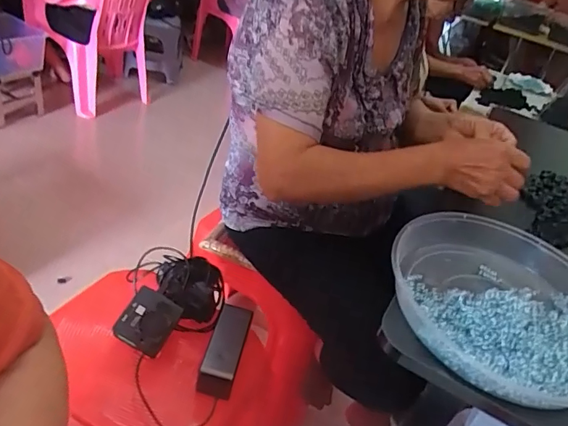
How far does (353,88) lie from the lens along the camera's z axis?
73.6cm

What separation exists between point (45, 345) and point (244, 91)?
0.438 m

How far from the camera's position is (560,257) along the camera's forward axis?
0.543 m

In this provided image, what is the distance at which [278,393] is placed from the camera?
973 millimetres

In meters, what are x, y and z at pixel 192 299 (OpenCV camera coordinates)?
(-0.144, 0.137, 0.747)

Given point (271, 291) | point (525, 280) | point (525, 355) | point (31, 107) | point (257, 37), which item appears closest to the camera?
point (525, 355)

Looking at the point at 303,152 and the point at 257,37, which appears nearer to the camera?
the point at 303,152

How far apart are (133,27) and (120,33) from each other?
0.083 m

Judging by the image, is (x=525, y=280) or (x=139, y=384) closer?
(x=525, y=280)

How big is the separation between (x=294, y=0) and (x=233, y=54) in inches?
6.81

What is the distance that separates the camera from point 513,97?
2270 millimetres

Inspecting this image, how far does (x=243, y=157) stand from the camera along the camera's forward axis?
2.690ft

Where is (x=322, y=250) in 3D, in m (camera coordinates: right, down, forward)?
(0.066, 0.064, 0.811)

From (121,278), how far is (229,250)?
0.197 meters

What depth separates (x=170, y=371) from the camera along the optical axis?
0.685m

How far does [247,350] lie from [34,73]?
2397 mm

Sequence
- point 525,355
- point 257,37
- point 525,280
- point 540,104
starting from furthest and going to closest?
point 540,104
point 257,37
point 525,280
point 525,355

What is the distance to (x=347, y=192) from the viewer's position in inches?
24.32

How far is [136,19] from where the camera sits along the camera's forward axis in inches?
100.61

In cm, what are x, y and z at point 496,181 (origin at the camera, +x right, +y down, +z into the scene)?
(27.2, -4.0, 60.6)

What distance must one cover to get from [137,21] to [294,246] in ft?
7.295

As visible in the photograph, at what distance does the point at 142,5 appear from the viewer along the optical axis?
252.4 cm

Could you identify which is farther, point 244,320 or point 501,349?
point 244,320
